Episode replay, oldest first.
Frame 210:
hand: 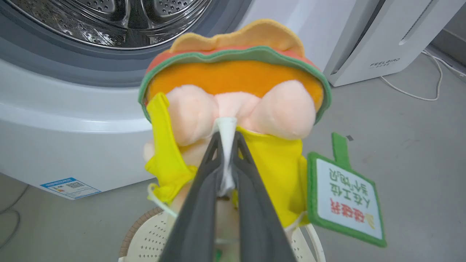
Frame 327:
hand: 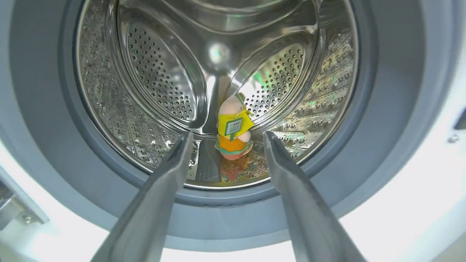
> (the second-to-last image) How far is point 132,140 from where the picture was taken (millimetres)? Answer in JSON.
{"result_mm": 330}
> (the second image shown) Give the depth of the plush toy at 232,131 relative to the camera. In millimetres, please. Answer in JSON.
{"result_mm": 442}
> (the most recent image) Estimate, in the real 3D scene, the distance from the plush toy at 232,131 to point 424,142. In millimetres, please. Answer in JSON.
{"result_mm": 336}
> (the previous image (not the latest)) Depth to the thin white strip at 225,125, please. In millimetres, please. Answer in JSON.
{"result_mm": 108}
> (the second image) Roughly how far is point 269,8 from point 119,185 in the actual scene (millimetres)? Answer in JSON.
{"result_mm": 453}
